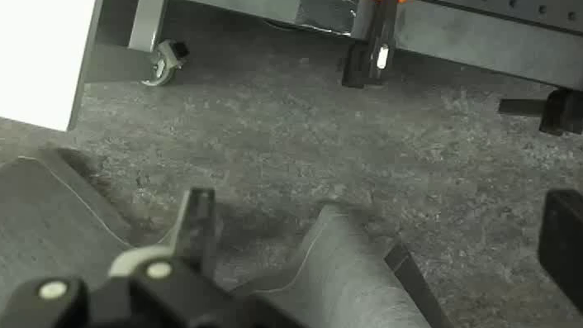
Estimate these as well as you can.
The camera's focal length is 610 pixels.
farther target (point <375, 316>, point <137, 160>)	point <137, 160>
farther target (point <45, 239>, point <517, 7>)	point <45, 239>
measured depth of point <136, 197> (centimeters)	132
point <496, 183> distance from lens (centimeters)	134
